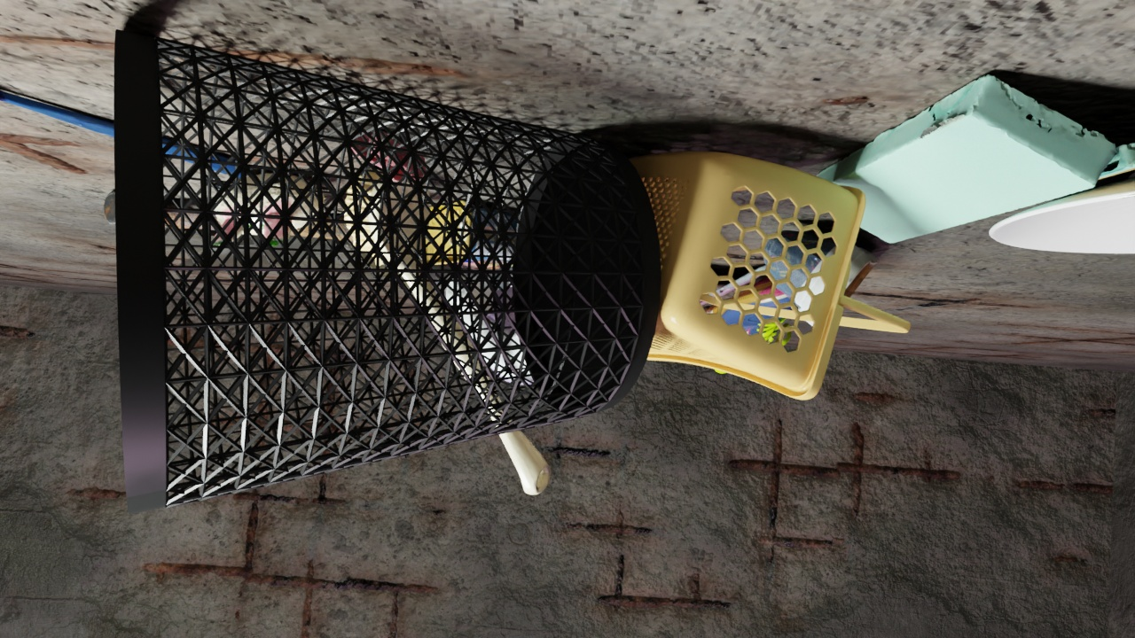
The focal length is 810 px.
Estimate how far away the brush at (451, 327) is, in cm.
60.4
